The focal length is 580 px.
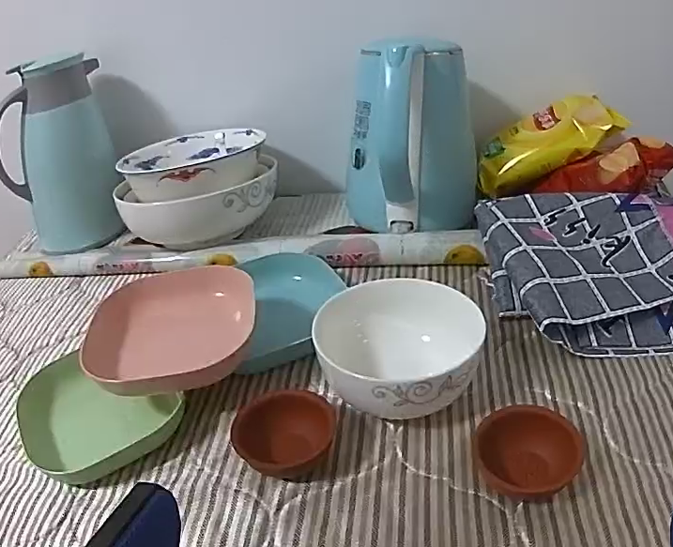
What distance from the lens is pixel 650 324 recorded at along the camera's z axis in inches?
17.62

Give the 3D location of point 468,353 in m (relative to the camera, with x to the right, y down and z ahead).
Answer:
(0.087, 0.053, 0.372)

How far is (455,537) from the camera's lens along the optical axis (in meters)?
0.32

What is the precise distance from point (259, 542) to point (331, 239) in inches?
12.93

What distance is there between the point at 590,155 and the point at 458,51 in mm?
187

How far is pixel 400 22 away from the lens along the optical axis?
2.134ft

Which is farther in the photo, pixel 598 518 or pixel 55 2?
pixel 55 2

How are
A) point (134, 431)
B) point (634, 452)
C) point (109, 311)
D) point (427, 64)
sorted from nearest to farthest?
point (634, 452) → point (134, 431) → point (109, 311) → point (427, 64)

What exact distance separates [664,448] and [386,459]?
201mm

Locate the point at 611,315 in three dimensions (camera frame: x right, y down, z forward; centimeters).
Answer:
(22.3, 3.2, 43.2)

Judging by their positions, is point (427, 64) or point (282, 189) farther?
point (282, 189)

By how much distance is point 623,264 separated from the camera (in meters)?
0.48

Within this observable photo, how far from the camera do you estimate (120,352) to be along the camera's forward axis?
0.46m

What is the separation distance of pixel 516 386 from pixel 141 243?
486 mm

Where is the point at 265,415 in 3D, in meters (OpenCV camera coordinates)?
(-0.052, 0.099, 0.399)

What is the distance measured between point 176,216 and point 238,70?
0.23 metres

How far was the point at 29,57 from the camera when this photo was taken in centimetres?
70.1

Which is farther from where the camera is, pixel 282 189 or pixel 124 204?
pixel 282 189

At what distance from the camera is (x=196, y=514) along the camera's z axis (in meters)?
0.35

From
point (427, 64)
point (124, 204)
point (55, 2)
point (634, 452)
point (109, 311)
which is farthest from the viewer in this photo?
point (55, 2)

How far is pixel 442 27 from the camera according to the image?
0.65 m

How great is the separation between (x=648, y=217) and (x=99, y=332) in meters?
0.51

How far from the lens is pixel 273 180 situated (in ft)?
2.12
